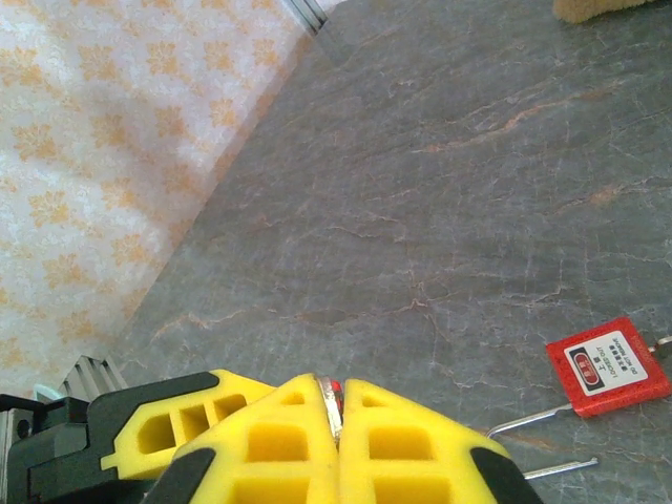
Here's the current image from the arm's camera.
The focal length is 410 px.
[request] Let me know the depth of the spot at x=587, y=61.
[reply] about 34 cm
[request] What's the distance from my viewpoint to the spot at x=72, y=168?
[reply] about 59 cm
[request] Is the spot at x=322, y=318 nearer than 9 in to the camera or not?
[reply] no
